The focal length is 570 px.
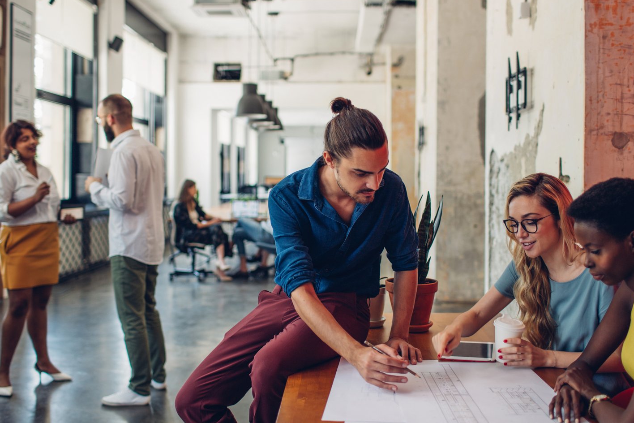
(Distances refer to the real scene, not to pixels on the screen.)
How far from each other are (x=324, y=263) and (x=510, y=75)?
5.81ft

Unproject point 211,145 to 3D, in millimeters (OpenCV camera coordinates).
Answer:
(-2036, -1266, 11018)

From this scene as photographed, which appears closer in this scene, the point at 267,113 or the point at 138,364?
the point at 138,364

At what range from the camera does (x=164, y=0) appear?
8.84 metres

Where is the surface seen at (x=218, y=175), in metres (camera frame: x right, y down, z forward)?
(-2.03, -0.74, 11.75)

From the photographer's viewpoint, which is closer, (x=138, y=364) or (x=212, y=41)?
(x=138, y=364)

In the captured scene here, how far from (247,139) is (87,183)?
15275 millimetres

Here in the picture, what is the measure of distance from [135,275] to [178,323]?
1.82 m

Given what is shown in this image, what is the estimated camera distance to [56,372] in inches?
124

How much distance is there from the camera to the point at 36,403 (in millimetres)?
2855

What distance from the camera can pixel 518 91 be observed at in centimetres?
265

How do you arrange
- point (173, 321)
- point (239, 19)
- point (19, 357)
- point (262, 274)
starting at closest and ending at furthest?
1. point (19, 357)
2. point (173, 321)
3. point (262, 274)
4. point (239, 19)

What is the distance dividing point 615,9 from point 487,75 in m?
1.41

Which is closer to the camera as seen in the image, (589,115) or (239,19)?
(589,115)

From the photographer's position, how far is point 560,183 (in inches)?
61.5

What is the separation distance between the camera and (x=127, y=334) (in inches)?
109

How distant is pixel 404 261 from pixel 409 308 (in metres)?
0.14

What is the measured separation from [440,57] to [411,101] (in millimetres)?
4693

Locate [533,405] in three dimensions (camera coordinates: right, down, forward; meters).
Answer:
(0.42, 0.38, 1.12)

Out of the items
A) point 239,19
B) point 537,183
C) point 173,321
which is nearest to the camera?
point 537,183

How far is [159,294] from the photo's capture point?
5.66 m

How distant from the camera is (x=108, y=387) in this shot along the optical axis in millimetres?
3082

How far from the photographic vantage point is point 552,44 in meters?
2.30
